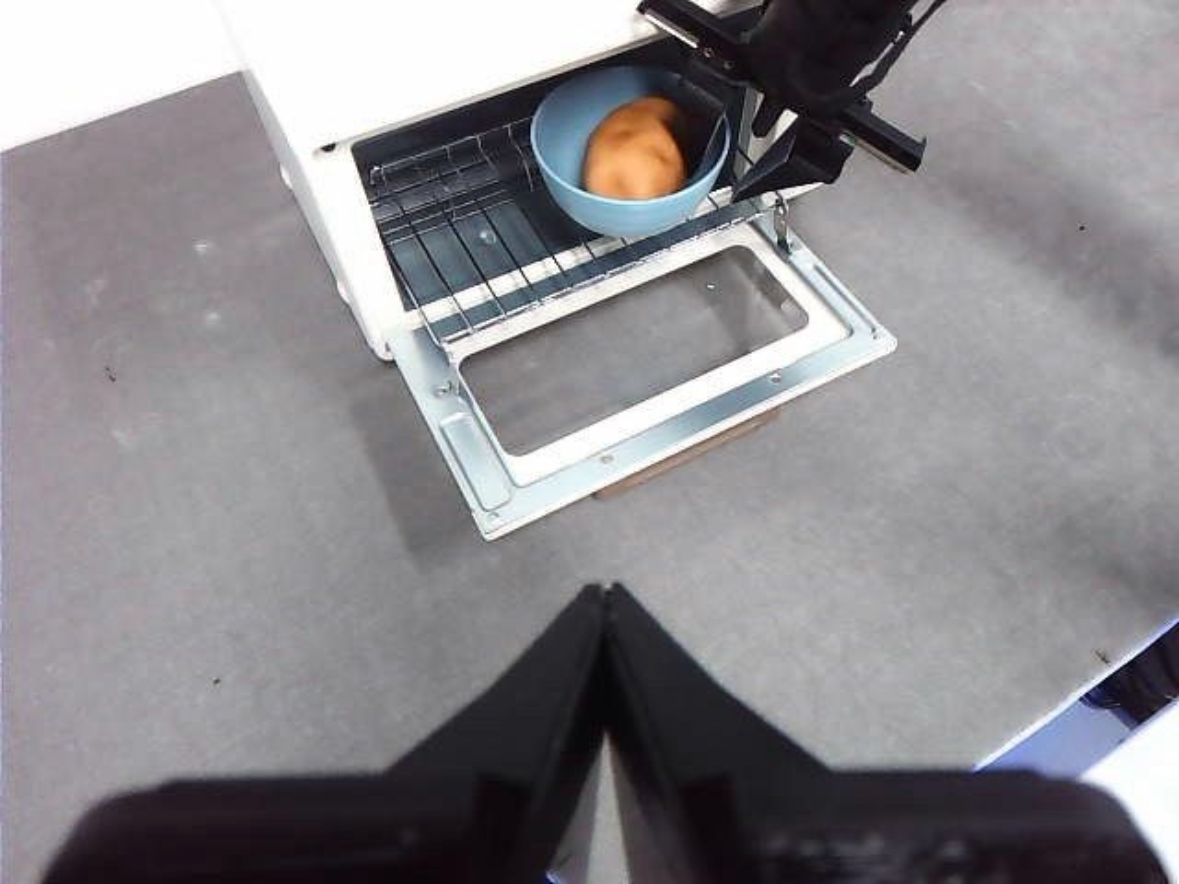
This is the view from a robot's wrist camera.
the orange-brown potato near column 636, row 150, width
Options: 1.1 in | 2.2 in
2.2 in
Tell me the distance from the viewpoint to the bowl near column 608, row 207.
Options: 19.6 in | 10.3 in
19.6 in
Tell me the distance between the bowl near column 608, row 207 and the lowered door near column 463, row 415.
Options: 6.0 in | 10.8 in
6.0 in
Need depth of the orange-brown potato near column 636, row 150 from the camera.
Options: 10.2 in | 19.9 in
19.9 in
